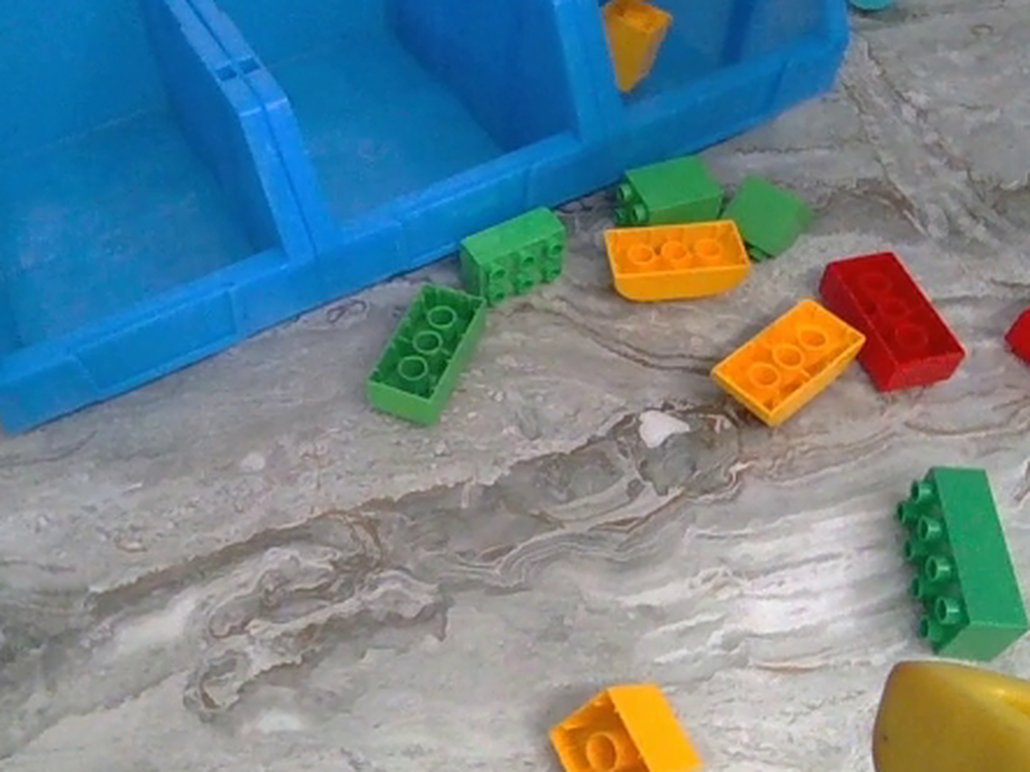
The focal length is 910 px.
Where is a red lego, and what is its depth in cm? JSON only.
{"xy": [910, 351], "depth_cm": 39.0}
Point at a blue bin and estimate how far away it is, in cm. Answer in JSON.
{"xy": [91, 188], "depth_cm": 52.1}
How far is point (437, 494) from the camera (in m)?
0.388
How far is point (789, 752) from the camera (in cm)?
31.5
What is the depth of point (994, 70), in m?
0.534
